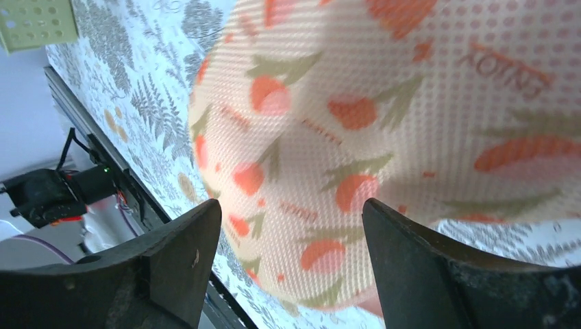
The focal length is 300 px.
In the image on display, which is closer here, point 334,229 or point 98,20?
point 334,229

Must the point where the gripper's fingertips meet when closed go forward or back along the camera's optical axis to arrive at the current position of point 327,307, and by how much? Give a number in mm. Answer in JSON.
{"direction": "forward", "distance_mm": 34}

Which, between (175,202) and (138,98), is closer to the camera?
(138,98)

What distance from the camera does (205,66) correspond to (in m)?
0.17

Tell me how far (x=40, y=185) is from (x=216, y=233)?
490mm

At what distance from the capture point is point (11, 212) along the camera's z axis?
1.430 feet

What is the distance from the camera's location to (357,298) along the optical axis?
0.17 m

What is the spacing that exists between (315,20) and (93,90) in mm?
501

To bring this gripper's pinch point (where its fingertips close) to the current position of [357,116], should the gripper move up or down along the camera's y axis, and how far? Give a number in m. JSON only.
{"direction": "up", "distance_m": 0.039}

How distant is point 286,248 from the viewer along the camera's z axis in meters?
0.18

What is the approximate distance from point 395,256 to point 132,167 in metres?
0.50

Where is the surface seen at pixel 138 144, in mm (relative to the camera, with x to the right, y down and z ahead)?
(-227, -34, 431)

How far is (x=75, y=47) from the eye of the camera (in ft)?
1.48

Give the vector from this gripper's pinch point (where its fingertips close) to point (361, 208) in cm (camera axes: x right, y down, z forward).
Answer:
(3.5, 0.2, 0.1)

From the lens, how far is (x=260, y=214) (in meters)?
0.17

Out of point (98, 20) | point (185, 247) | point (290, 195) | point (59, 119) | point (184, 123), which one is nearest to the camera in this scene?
point (185, 247)

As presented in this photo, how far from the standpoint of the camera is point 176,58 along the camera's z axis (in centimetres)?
27.4

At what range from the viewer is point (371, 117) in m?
0.12

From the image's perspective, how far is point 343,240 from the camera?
6.40 inches

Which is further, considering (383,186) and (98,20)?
(98,20)

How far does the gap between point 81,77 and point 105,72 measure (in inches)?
4.79

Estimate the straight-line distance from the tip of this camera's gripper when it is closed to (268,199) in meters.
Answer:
0.02

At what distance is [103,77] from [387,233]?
0.46 meters

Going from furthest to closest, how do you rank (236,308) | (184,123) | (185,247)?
(236,308)
(184,123)
(185,247)

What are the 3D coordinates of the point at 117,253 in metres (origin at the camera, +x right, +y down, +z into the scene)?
(-0.047, 0.023, 0.079)

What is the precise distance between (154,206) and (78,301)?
49.5cm

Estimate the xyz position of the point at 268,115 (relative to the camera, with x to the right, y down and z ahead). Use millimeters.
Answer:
(-12, -25, 144)
